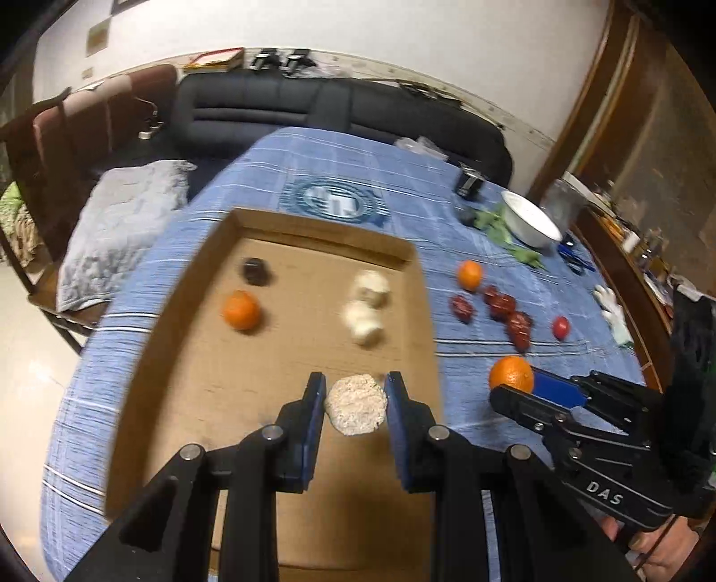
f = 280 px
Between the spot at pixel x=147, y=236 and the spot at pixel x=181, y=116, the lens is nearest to the spot at pixel x=147, y=236.
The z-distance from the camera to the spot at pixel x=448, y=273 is 31.9cm.
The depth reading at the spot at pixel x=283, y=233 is 27.1cm.
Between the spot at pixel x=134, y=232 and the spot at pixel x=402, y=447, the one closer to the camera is the spot at pixel x=402, y=447.
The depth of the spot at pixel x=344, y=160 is 46.1cm.
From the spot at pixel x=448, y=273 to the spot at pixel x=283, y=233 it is 19.6cm.
